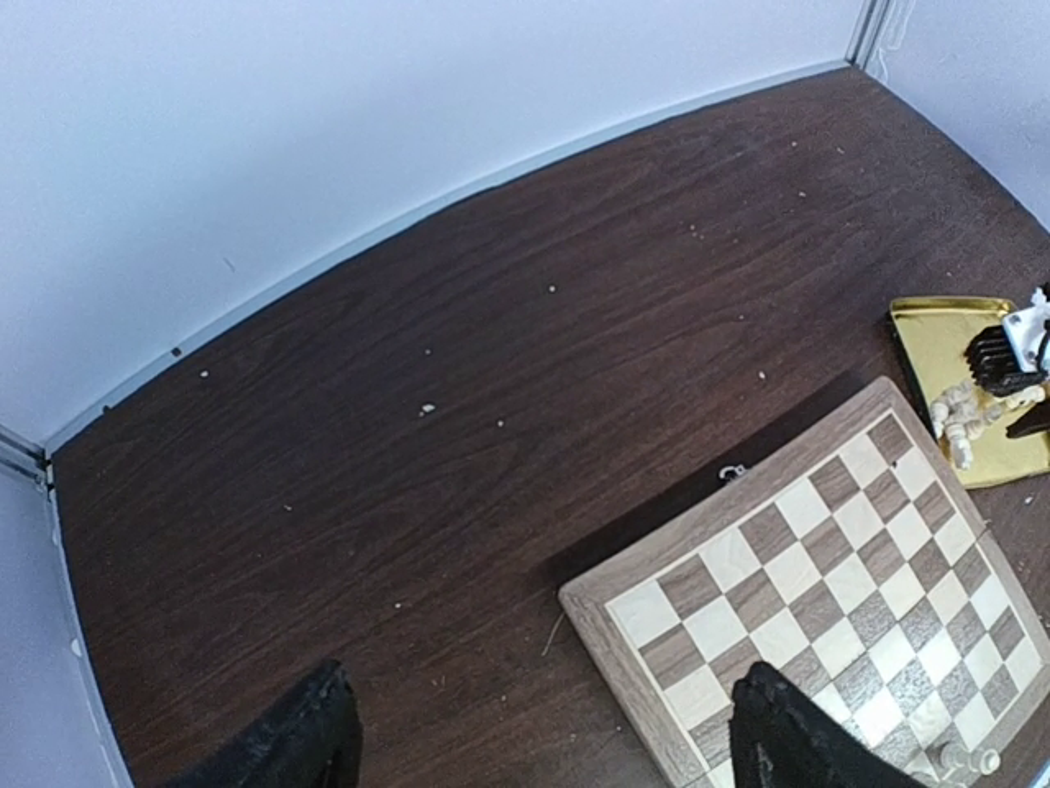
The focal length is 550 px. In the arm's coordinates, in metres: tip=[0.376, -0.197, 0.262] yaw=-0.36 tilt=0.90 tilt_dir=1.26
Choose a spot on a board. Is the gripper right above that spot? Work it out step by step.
Board: pixel (844, 565)
Where the gripper would land: (566, 681)
Error right in the picture ≈ 0.179 m
Error up in the picture ≈ 0.060 m
Picture right, in the arm's axes = (cos(yaw), sin(yaw)) = (cos(-0.36), sin(-0.36)) = (0.936, -0.352)
Picture up, in the arm's axes = (-sin(yaw), cos(yaw)) = (0.352, 0.936)
Move = error right · picture right + error up · picture up = 0.179 · (0.936, -0.352) + 0.060 · (0.352, 0.936) = (0.189, -0.007) m
New position = tip + move = (0.376, -0.197) + (0.189, -0.007) = (0.565, -0.204) m
Distance to move = √(0.189² + (-0.007)²) = 0.189 m
Lined up (within 0.02 m)? 0.189 ≥ 0.02, so no
